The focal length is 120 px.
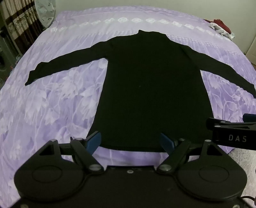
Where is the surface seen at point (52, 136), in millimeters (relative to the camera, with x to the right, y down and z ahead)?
(-229, 94, 282)

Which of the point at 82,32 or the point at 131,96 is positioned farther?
the point at 82,32

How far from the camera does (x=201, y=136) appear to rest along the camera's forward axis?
0.966 ft

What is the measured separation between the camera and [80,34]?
0.58 metres

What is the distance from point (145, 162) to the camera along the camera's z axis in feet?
0.87

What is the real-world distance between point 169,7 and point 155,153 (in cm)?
165.0

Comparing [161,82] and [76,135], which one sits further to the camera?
[161,82]

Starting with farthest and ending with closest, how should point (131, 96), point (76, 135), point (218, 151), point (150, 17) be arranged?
point (150, 17) → point (131, 96) → point (76, 135) → point (218, 151)

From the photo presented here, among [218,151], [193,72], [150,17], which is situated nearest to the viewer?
[218,151]

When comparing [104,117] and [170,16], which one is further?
[170,16]

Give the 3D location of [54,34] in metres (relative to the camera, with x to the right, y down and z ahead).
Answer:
(-0.560, -0.513, 0.625)

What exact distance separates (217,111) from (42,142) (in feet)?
1.89

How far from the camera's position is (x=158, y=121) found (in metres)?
0.32

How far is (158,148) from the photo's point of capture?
281 mm

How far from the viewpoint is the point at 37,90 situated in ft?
1.18

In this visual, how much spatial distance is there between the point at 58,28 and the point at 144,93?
35.54 inches

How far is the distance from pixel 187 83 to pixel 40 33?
6.256 feet

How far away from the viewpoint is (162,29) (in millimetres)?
596

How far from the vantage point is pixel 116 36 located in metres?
0.54

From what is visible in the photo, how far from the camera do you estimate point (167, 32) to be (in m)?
0.58

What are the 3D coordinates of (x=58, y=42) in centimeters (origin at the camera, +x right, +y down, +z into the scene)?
(-43.6, -36.8, 54.6)

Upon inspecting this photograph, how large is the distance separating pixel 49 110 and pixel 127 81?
0.906ft

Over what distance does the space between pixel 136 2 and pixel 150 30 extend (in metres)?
1.04
